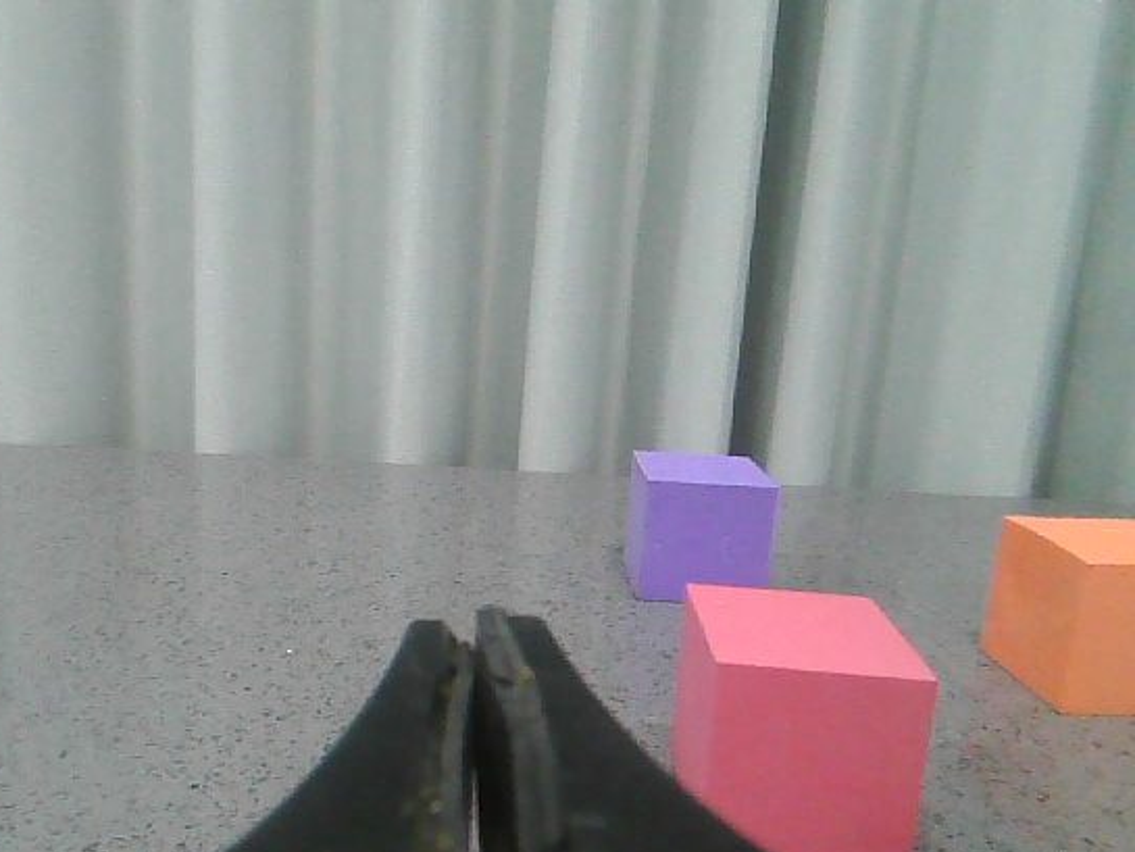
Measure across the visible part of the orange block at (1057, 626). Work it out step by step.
Real size ≈ 7.8 cm
Endpoints: (1057, 517), (1057, 707)
Size in the image = 707 - 517 = 190 px
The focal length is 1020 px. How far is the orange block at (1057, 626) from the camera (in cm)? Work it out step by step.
Depth = focal length * real size / size in the image = 1020 * 7.8 / 190 = 41.9 cm
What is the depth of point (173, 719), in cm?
35.9
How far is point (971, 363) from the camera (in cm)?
70.6
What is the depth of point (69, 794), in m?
0.31
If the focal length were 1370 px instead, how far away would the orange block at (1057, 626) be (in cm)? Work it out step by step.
Depth = focal length * real size / size in the image = 1370 * 7.8 / 190 = 56.2 cm
